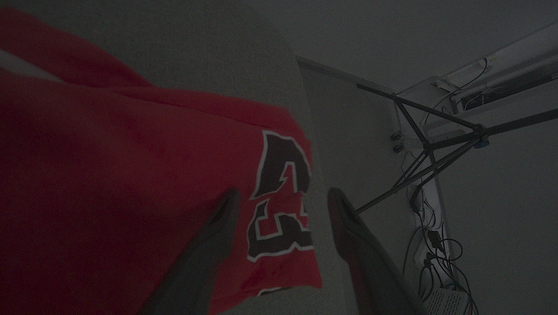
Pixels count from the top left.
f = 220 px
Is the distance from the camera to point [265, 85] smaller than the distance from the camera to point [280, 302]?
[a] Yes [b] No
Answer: b
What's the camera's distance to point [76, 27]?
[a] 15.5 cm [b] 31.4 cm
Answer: a
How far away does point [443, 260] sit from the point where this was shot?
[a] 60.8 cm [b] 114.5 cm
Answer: b
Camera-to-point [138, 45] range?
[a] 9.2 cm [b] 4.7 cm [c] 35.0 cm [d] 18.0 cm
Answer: d
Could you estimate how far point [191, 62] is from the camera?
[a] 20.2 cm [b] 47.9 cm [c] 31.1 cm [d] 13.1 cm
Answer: a
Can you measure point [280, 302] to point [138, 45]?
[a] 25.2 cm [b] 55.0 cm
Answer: a
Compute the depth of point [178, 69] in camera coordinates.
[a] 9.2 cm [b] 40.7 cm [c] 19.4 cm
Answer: c
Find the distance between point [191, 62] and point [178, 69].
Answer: 1.6 cm
